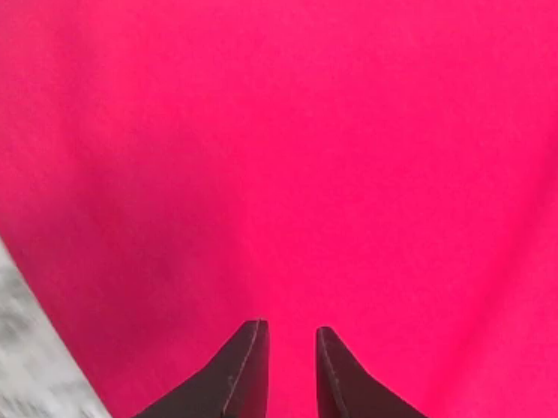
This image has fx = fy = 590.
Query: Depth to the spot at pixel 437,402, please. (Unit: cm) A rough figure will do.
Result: 24 cm.
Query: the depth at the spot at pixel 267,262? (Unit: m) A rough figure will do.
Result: 0.23 m.
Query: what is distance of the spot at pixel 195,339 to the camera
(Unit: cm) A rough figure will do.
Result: 23 cm.
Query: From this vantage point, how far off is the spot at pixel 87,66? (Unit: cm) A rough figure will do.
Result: 21 cm.
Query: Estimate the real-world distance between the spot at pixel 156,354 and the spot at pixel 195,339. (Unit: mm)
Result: 16 mm.
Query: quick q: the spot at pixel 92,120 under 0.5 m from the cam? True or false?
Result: True.
